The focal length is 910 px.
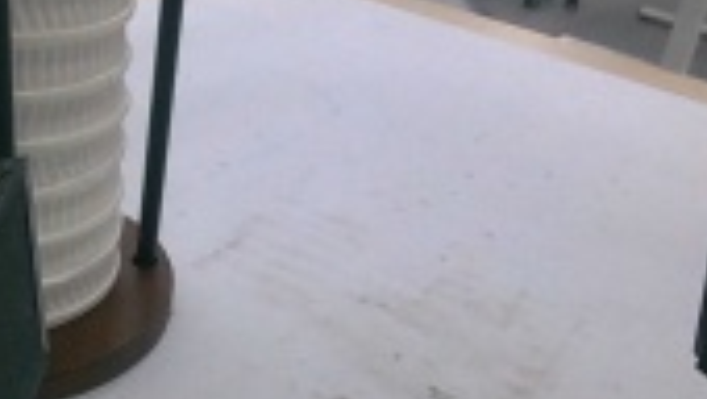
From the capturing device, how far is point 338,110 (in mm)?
471

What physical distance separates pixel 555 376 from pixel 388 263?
0.248 feet

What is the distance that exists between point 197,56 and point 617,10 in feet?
10.69

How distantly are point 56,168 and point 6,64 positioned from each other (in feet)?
0.13

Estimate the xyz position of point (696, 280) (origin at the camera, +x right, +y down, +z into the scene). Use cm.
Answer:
(13.6, 3.2, 36.9)

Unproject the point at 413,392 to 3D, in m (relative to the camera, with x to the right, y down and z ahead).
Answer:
(0.018, 0.059, 0.276)

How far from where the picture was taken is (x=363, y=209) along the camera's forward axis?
0.38m

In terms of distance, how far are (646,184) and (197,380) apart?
27.0cm

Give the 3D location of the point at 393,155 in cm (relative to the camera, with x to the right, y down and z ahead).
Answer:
(1.8, -2.1, 42.8)

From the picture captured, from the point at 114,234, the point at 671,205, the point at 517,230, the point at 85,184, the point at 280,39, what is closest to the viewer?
the point at 85,184

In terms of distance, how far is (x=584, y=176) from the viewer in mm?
445

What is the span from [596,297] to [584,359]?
0.04 metres

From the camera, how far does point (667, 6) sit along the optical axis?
12.068 ft

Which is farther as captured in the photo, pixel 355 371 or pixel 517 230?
pixel 517 230

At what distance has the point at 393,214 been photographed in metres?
0.38

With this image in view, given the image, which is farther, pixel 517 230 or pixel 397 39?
pixel 397 39

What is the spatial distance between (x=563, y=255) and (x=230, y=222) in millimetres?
134

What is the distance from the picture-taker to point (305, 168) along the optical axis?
401mm

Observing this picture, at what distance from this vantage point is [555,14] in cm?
328.0

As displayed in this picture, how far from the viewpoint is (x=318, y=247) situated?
343 millimetres

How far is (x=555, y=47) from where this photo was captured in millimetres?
647

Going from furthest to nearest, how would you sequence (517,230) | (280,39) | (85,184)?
1. (280,39)
2. (517,230)
3. (85,184)
